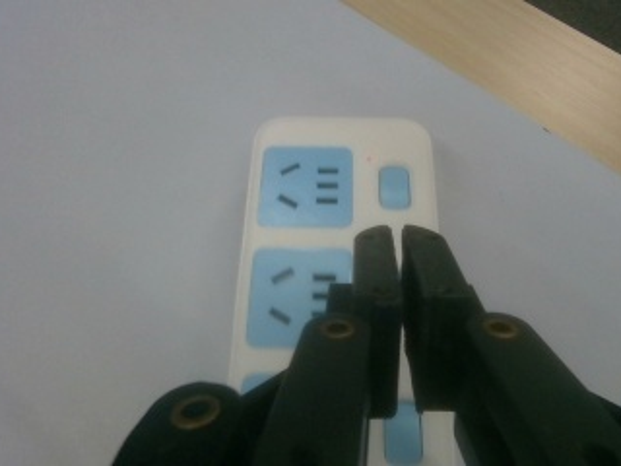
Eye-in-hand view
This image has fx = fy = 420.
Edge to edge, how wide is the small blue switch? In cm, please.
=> 1.2
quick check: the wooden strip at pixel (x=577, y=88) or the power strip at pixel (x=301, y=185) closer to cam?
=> power strip
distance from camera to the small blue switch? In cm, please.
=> 16.0
